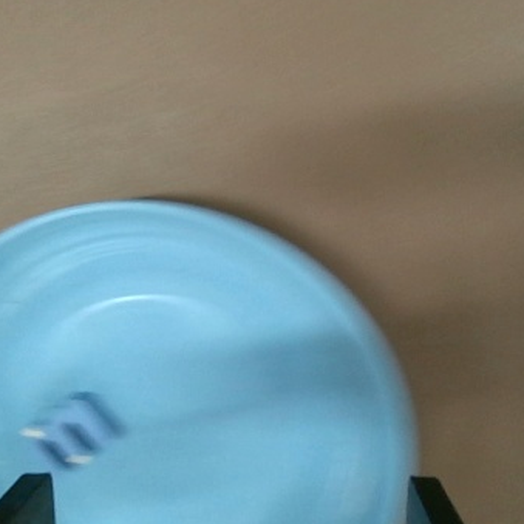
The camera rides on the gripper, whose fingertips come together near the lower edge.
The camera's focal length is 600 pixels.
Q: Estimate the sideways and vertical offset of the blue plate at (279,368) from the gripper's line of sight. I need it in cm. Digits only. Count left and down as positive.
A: (-1.5, -2.2)
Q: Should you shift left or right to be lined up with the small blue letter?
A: left
